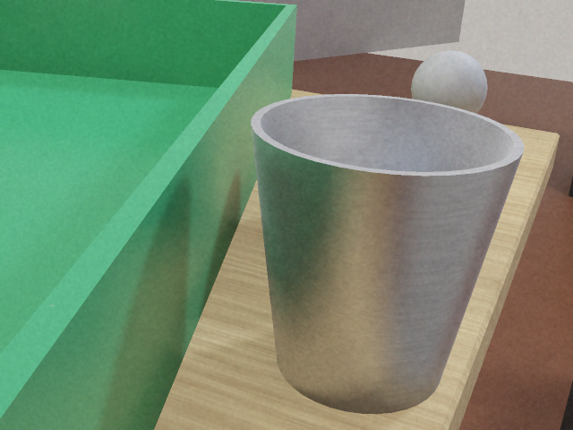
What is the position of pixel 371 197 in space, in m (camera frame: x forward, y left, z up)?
(0.199, -0.023, 0.005)

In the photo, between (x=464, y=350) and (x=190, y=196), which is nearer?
(x=190, y=196)

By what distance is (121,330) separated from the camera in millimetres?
182

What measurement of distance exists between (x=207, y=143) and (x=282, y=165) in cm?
6.8

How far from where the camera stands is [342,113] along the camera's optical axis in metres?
0.271

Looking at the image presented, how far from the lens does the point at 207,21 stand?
23.66 inches

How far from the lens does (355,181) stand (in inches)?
7.78

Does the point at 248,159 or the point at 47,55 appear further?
the point at 47,55

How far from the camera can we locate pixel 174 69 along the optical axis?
62.0 centimetres

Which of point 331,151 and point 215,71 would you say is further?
point 215,71

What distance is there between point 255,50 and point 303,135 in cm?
16.1

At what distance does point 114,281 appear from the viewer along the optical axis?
173mm

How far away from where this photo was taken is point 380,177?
195mm

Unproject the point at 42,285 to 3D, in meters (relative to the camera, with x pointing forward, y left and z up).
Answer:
(0.301, 0.101, -0.029)

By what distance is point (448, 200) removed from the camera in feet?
0.659

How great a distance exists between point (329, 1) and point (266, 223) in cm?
442.4
